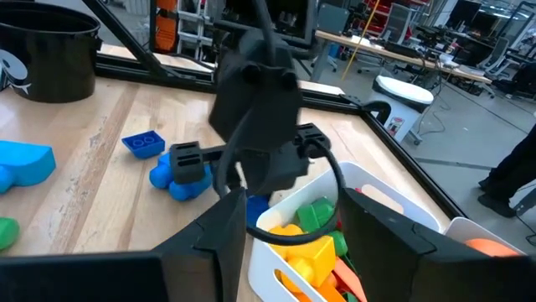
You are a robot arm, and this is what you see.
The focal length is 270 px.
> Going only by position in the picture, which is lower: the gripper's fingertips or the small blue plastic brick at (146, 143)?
The gripper's fingertips.
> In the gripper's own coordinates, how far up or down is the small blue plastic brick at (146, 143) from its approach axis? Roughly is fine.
0.07 m down.
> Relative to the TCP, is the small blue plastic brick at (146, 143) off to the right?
No.
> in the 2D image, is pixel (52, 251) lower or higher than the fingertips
Lower.
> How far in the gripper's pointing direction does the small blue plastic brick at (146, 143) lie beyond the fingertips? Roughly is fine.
About 0.26 m.
